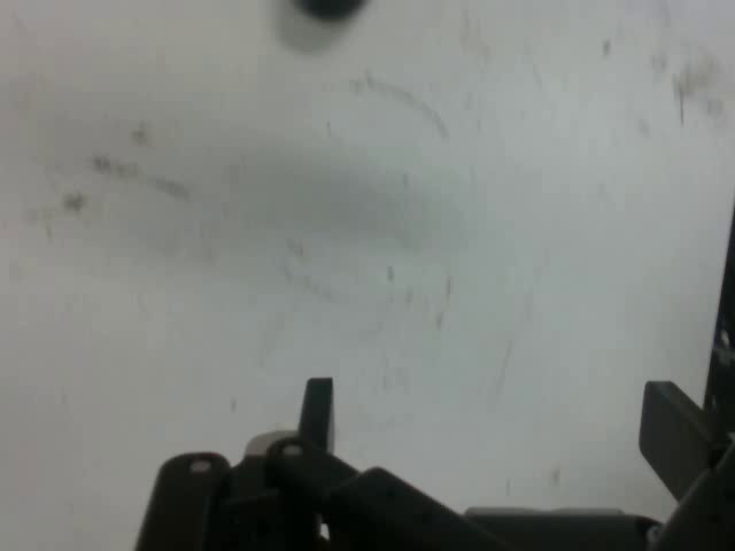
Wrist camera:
- I'd like the distance from the camera to the surface at (401, 262).
- 34.9 cm
- The scuffed white table at (368, 230) — depth?
- 34.8 cm
- For the log: distance between the scuffed white table at (368, 230) and the surface at (223, 351)?
- 9.3 cm
- I'd like to know the distance between the surface at (403, 57) and the surface at (423, 296).
- 12.1 cm
- Determine whether the surface at (403, 57) is located at a distance greater than 70 cm from the camera.
- no
